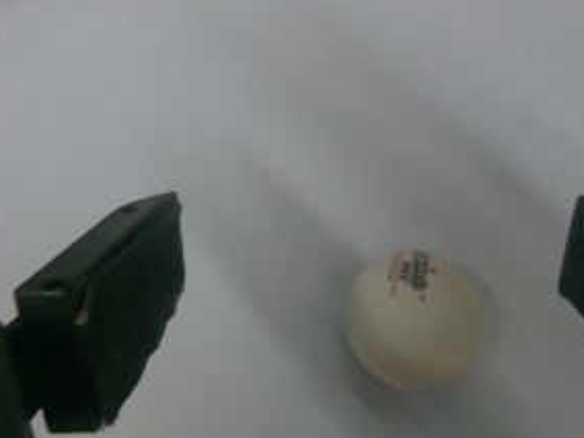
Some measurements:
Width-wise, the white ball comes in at 38 millimetres.
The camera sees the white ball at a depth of 119 millimetres.
